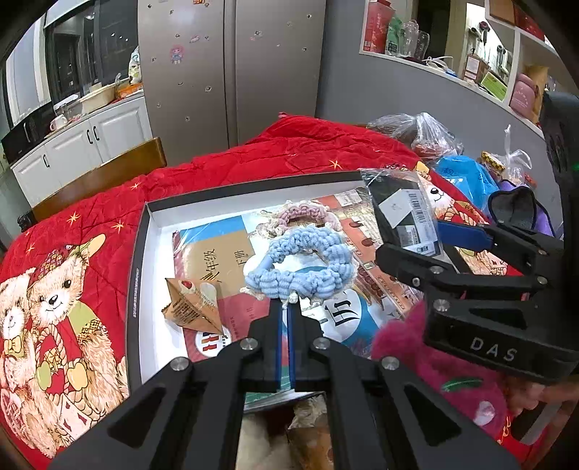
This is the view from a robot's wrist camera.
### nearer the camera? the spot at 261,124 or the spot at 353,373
The spot at 353,373 is nearer.

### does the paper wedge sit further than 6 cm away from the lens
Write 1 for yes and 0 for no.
1

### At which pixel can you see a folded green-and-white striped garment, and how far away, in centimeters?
I can't see the folded green-and-white striped garment here.

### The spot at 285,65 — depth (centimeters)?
83.2 cm or so.

